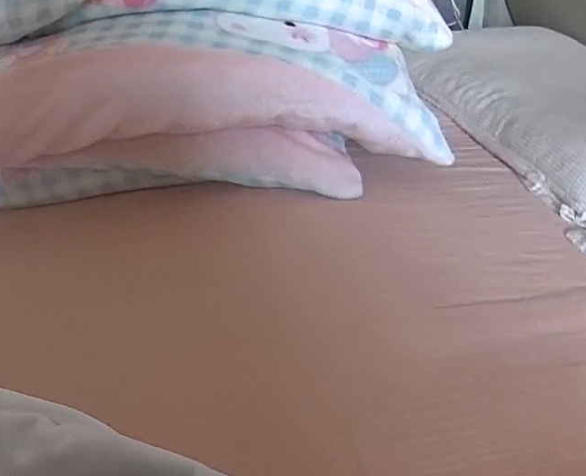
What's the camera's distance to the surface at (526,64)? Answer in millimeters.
854 millimeters

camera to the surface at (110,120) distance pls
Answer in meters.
0.51 meters

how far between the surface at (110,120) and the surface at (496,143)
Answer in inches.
19 inches

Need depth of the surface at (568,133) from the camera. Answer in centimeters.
64 centimeters

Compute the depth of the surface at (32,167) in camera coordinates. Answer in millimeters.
583 millimeters

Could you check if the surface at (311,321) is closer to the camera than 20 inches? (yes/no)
yes

